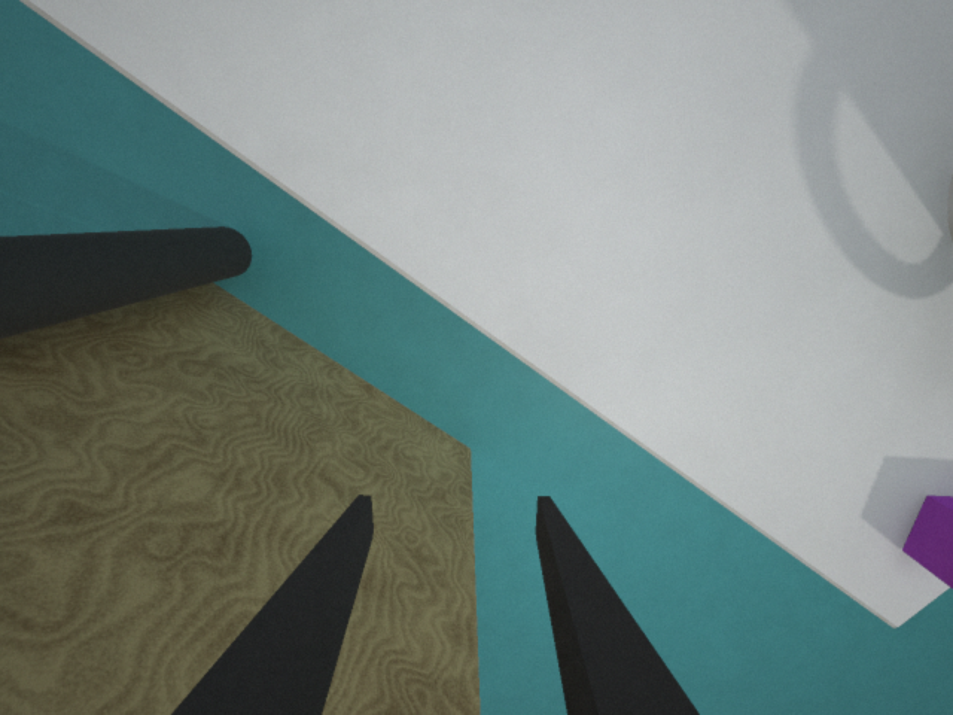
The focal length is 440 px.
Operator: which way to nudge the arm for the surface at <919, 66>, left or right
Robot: Right
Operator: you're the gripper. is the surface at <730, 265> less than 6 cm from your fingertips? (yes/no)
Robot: No
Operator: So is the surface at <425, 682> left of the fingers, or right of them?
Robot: Left
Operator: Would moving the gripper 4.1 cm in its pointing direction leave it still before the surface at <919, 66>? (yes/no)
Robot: Yes
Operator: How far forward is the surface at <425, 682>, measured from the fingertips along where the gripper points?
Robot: 0.215 m
